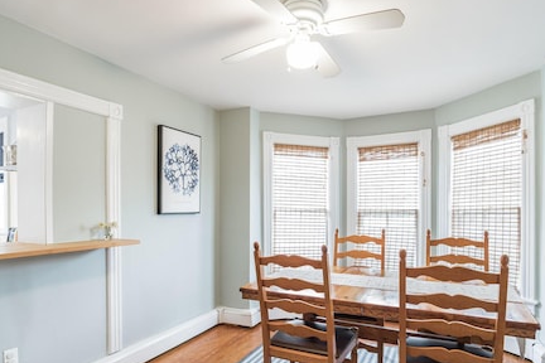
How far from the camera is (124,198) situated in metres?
2.82

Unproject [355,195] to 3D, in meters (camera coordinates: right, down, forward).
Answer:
(1.04, 0.20, 4.20)

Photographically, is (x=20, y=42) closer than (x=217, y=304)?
Yes

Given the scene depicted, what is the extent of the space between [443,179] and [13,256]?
3.79 meters

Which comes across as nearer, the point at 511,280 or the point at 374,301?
the point at 374,301

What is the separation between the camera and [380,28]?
1.75 metres

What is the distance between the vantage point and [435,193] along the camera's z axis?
3.77 meters

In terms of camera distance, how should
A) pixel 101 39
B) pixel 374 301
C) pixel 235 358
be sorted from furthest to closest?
pixel 235 358
pixel 101 39
pixel 374 301

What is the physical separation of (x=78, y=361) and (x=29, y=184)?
4.23ft

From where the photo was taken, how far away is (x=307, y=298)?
1.97 meters

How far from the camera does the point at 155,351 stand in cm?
289

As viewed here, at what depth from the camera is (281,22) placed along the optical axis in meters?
2.01

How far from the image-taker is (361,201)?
13.7 ft

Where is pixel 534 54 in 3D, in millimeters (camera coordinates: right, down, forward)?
(1957, -932, 2569)

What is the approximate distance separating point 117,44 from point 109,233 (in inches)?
54.3

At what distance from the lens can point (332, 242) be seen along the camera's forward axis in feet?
13.6

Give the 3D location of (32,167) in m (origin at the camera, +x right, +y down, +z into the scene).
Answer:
(-1.63, -0.08, 2.34)

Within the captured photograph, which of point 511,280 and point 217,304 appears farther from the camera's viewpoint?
point 217,304

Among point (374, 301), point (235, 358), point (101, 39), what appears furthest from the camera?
point (235, 358)

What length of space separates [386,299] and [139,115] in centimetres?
249

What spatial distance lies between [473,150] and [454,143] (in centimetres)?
26

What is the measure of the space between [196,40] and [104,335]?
2.29m

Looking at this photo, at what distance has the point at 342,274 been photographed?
267 cm
